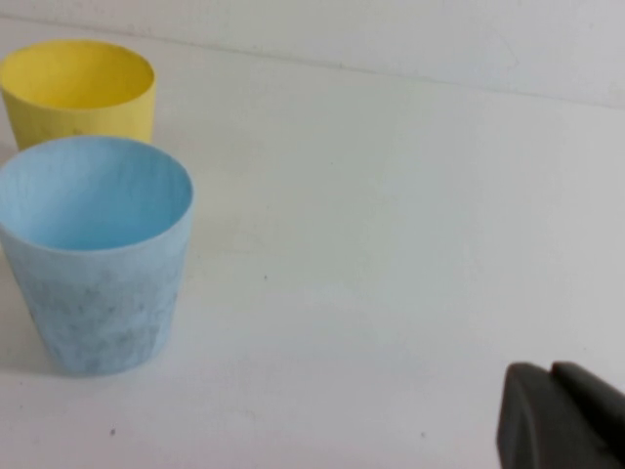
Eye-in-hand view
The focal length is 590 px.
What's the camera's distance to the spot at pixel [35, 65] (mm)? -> It's 325 millimeters away.
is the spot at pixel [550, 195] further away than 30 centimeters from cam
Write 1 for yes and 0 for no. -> 1
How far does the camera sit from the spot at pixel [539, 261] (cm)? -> That's 40.1 centimeters.
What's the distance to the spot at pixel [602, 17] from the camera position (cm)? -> Roughly 55.6 centimeters.
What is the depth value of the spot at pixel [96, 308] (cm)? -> 23.5 centimeters.
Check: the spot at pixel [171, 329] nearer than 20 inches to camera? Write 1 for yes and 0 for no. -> 1
